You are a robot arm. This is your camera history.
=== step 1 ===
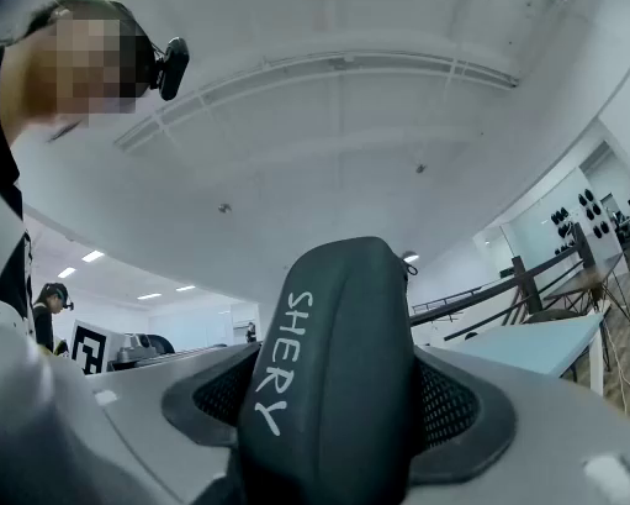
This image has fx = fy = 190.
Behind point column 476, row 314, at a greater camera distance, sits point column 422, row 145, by 0.47 meters.
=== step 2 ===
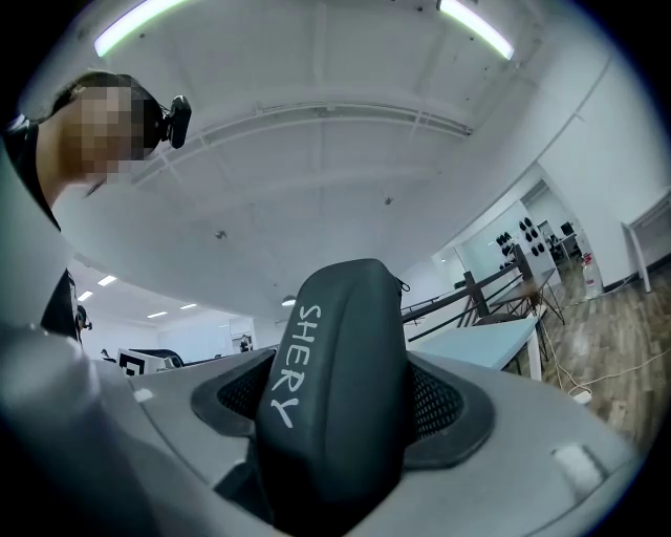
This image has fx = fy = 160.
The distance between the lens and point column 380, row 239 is 5.64 meters.
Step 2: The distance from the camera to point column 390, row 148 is 2.47 meters.
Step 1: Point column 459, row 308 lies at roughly 1.13 meters from the camera.
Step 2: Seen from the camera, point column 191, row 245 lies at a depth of 2.43 meters.
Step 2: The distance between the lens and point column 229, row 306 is 3.79 meters.
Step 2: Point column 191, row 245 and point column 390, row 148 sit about 4.25 meters from each other.
